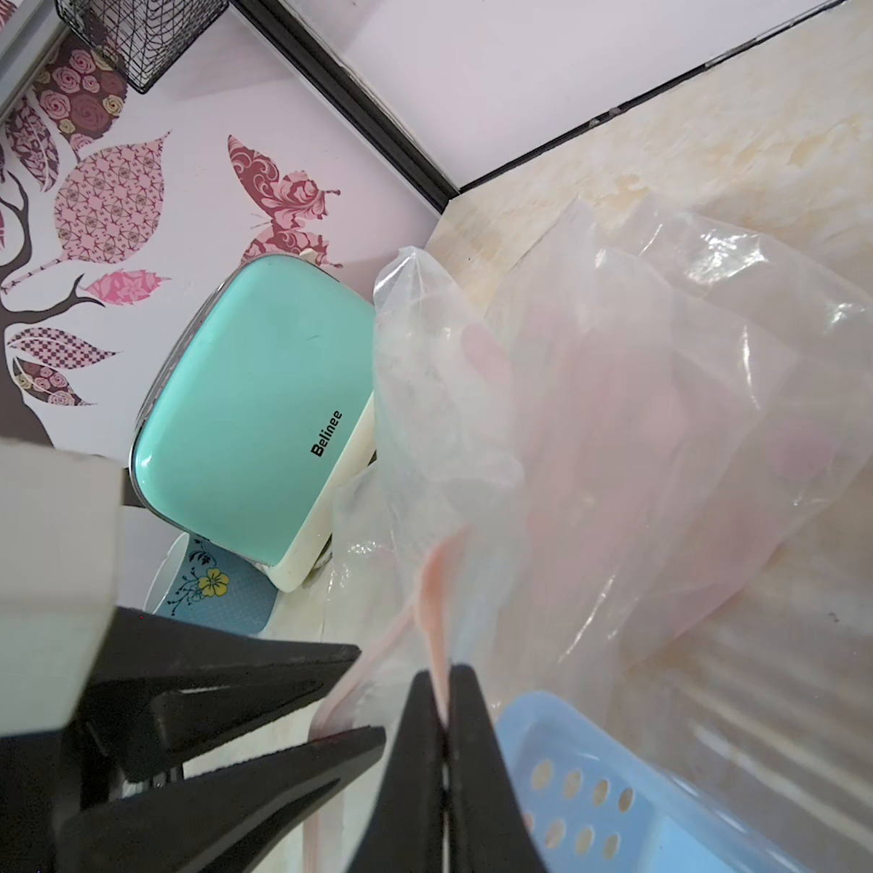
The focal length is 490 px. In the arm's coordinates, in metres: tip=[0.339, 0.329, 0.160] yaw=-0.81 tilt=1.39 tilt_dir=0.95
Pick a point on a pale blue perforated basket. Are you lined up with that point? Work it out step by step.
Pale blue perforated basket: pixel (611, 816)
Going straight down, the gripper lands at: (753, 831)
Gap right in the picture ≈ -0.036 m
Gap up in the picture ≈ 0.005 m
Picture right, in the arm's axes = (cos(yaw), sin(yaw)) = (cos(-0.81), sin(-0.81)) = (0.689, -0.724)
Picture up, in the arm's axes = (-sin(yaw), cos(yaw)) = (0.724, 0.689)
Move = gap right × picture right + gap up × picture up = -0.036 × (0.689, -0.724) + 0.005 × (0.724, 0.689) = (-0.021, 0.030) m
Target = tip + move = (0.339, 0.329) + (-0.021, 0.030) = (0.318, 0.359) m
Length of the move = √((-0.021)² + 0.030²) = 0.037 m
Lined up (within 0.02 m)? 0.037 ≥ 0.02, so no
